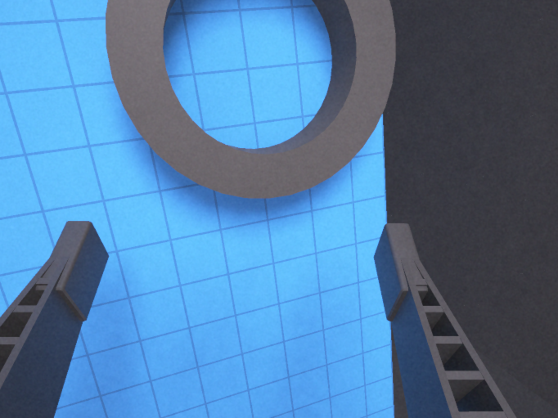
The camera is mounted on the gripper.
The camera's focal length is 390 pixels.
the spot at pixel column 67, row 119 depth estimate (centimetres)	15.5
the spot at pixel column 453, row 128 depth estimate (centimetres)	47.2
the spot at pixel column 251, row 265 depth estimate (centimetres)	19.3
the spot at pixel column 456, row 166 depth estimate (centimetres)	47.9
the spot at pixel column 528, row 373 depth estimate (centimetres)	43.2
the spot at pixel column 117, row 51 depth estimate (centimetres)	13.3
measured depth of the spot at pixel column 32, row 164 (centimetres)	15.5
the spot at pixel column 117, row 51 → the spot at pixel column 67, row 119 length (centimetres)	4.0
